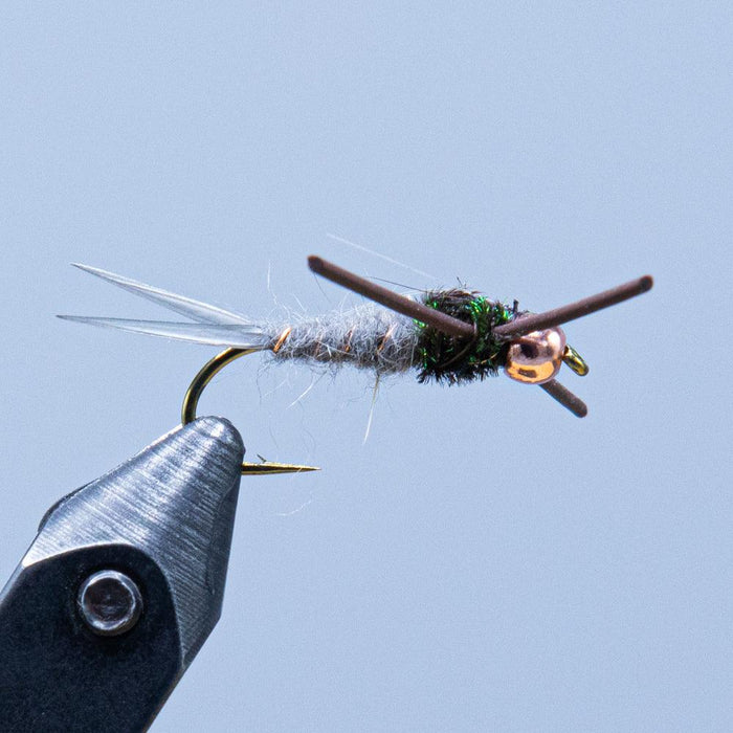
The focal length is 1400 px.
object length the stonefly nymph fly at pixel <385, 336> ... 3 cm
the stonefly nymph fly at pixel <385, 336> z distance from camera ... 7 cm
